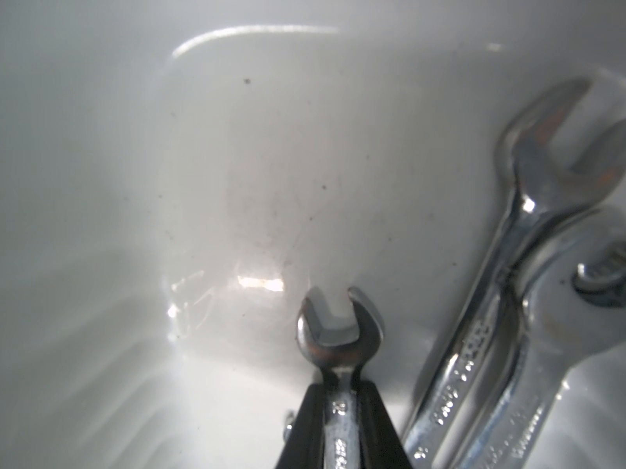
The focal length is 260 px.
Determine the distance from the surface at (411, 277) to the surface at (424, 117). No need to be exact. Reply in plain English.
roughly 41 millimetres
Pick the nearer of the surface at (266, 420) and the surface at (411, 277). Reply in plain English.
The surface at (411, 277), I think.
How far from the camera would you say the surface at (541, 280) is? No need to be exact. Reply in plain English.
The surface at (541, 280) sits about 67 millimetres away.
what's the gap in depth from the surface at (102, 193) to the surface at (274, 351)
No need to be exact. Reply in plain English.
Estimated 24 millimetres.
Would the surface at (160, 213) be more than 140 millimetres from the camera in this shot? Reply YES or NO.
NO.
